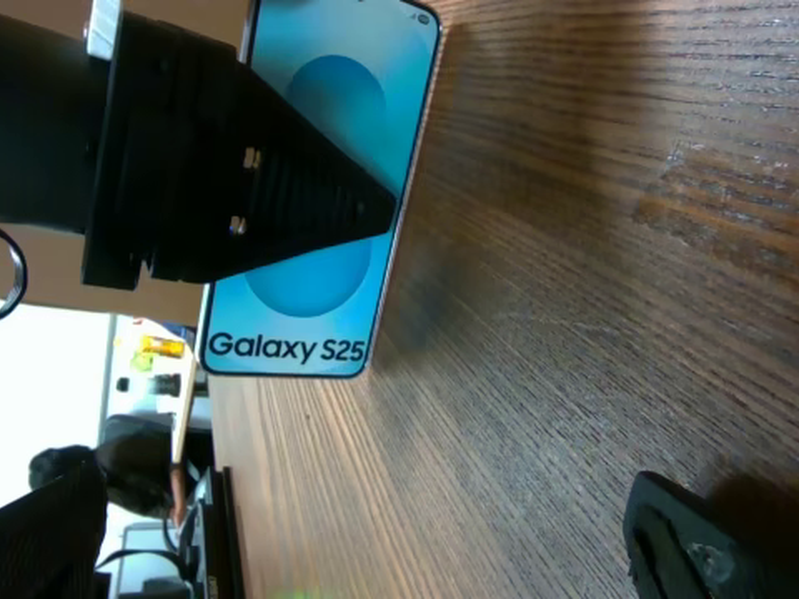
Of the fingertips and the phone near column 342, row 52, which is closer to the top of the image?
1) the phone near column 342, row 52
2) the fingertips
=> 1)
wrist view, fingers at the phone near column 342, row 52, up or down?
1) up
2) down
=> 1)
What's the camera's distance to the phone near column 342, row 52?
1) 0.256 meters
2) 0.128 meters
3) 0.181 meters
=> 3)
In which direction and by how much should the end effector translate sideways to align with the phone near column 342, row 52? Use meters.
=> 0.009 meters to the left.
